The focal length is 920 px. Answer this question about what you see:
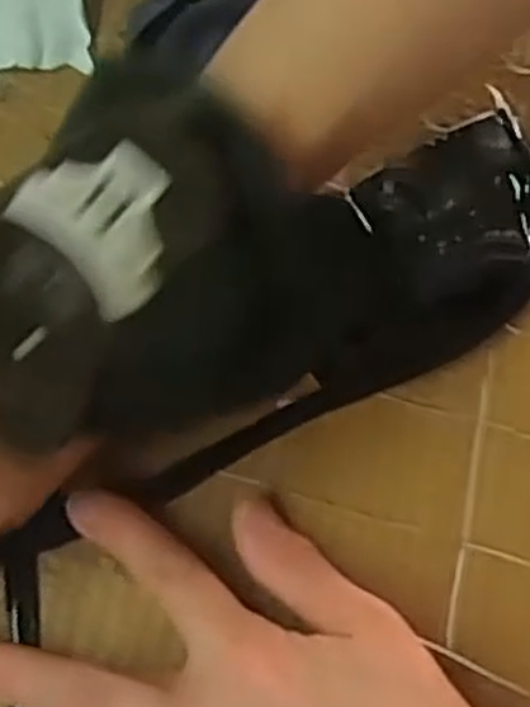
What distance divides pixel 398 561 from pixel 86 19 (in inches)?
10.12

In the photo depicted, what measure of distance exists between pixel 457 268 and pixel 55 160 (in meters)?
0.158

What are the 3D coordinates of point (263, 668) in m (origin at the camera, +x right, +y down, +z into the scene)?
(0.000, 0.089, 0.283)

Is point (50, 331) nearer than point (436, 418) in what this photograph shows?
Yes

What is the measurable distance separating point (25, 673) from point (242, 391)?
10.9cm

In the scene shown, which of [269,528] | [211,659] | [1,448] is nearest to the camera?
[1,448]

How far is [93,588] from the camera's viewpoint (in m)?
0.321

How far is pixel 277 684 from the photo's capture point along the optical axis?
10.97 inches

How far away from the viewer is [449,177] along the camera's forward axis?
35.3 cm

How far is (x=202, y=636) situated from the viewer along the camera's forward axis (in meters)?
0.292

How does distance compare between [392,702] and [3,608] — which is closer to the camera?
[392,702]

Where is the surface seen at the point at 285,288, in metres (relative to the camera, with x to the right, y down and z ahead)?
(0.006, -0.020, 0.276)

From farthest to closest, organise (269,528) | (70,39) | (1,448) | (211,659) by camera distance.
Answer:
1. (70,39)
2. (269,528)
3. (211,659)
4. (1,448)

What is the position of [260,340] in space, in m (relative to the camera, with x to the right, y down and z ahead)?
(-0.001, -0.004, 0.278)

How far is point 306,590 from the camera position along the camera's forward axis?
11.94 inches

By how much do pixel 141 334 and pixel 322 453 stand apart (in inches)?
3.85

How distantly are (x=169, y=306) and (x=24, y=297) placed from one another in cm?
4.1

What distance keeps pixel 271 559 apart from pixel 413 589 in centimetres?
5.2

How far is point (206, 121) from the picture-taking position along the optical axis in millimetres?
263

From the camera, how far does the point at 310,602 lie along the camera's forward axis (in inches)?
11.86

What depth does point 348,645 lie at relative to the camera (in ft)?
0.938

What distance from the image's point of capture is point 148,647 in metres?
0.312

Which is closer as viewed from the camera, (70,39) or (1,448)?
(1,448)
